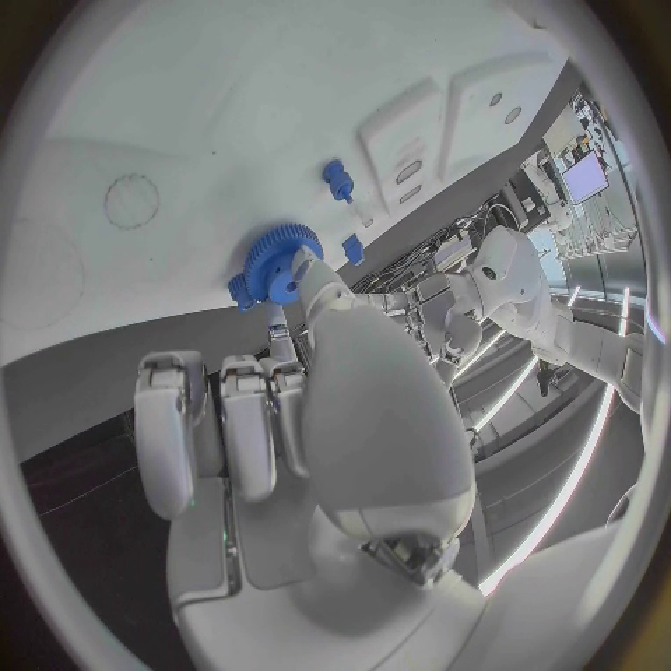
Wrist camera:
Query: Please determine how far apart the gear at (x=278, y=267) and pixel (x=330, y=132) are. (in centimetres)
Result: My estimate is 7.6 centimetres.
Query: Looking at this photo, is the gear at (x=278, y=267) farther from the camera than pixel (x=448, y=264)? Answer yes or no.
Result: No.
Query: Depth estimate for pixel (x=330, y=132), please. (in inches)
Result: The camera is 2.8 inches from pixel (x=330, y=132).
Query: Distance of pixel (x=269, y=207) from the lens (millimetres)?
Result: Roughly 96 millimetres.
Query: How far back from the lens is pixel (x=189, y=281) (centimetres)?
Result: About 10.3 centimetres.
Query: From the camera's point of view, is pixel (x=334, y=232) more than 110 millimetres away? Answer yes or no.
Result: Yes.
